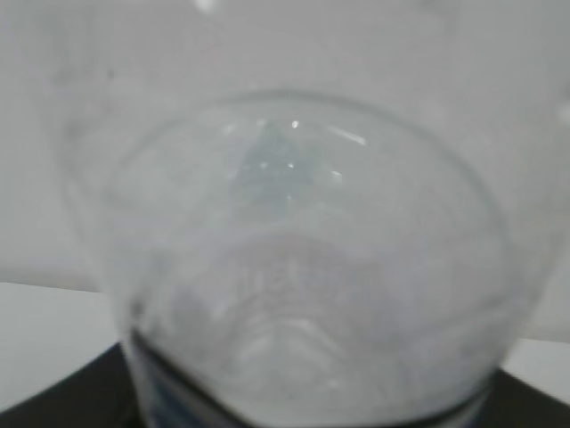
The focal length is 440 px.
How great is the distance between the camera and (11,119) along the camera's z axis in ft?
1.098

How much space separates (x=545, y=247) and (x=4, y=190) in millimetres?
442

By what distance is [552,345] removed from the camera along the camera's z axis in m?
0.367

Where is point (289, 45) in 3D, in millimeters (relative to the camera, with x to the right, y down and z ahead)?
(1, -103, 299)

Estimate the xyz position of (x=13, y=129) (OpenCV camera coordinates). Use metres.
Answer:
(-0.209, -0.052, 0.338)

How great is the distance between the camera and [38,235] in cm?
38.8

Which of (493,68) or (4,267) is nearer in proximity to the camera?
(493,68)

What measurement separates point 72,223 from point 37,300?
7.9 cm

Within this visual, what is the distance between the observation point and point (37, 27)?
0.976 ft

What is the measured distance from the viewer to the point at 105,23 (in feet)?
0.977

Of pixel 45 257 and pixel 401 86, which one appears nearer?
pixel 401 86

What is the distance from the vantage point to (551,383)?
333 millimetres

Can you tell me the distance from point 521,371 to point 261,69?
303 millimetres

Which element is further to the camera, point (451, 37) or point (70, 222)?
point (70, 222)

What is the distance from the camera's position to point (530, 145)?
1.027 feet

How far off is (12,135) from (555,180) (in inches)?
16.22

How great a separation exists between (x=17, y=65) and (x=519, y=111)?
351 millimetres

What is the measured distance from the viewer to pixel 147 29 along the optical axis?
300mm

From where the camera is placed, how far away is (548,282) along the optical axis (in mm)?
358

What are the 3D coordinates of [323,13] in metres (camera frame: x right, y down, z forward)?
(0.024, -0.118, 0.281)

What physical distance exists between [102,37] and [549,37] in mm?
292
